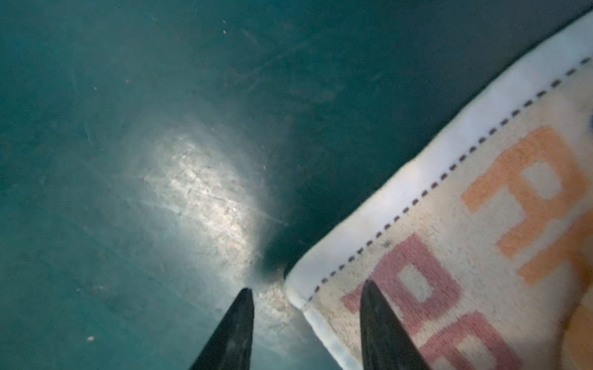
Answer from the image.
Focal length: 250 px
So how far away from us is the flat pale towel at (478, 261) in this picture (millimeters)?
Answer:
~108 millimeters
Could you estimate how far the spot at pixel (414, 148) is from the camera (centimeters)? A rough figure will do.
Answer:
~10 centimeters
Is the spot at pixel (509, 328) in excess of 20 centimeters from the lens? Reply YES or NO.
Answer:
NO
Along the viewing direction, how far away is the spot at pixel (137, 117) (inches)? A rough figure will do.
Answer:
~4 inches
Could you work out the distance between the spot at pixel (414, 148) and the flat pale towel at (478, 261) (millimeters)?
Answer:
~54 millimeters
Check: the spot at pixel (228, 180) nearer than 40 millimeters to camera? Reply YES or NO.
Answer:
NO
